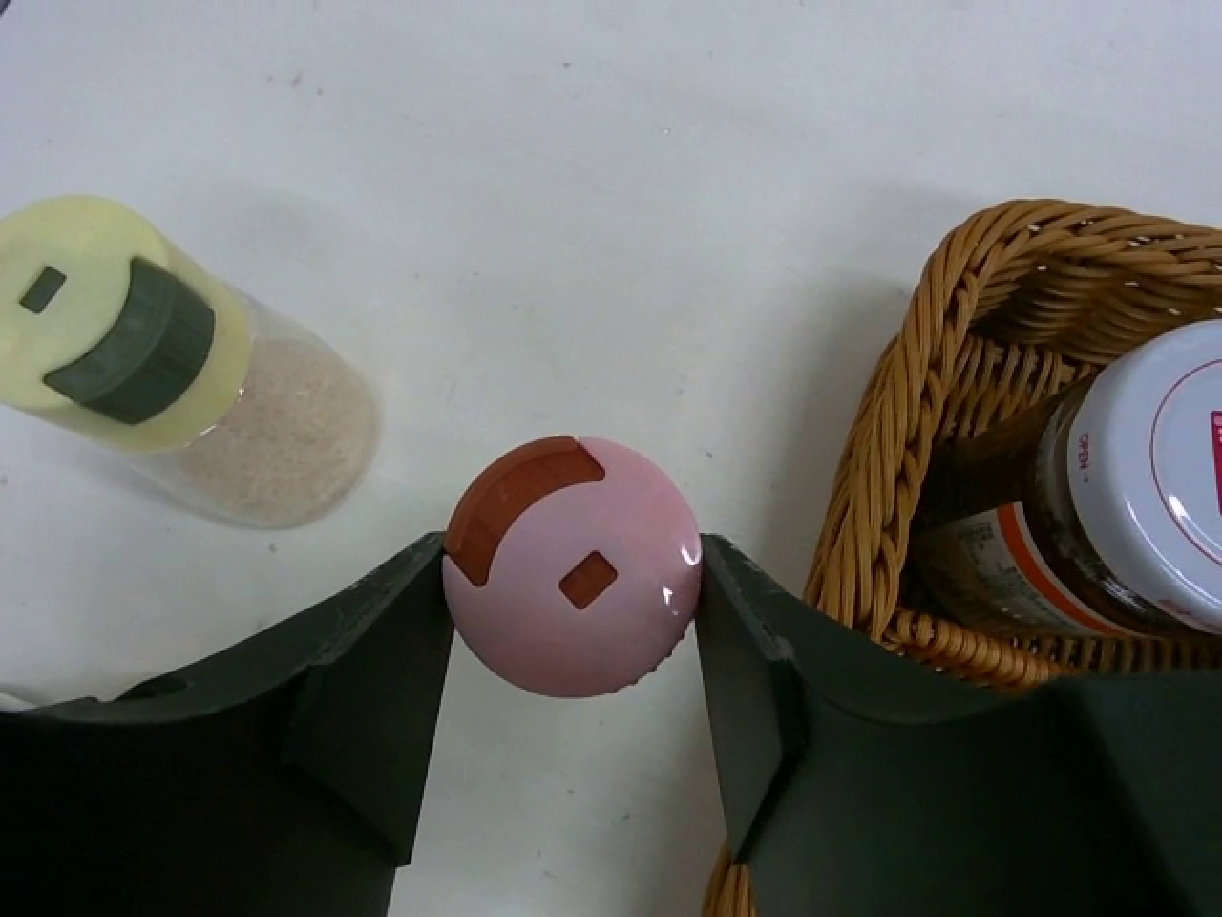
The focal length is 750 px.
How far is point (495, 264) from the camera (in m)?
0.26
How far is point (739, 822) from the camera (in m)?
0.10
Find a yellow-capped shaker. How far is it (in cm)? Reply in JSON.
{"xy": [134, 354], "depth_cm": 14.7}
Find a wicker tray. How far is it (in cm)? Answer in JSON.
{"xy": [898, 440], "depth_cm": 18.3}
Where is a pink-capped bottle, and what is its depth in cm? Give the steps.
Pixel: (569, 566)
Edge pixels: (570, 436), (570, 696)
Size in pixels = 696 - 436 = 260 px
True size ≈ 4.7 cm
Distance = focal length · true size / size in pixels = 750 · 4.7 / 260 = 13.6 cm
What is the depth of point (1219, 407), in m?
0.14
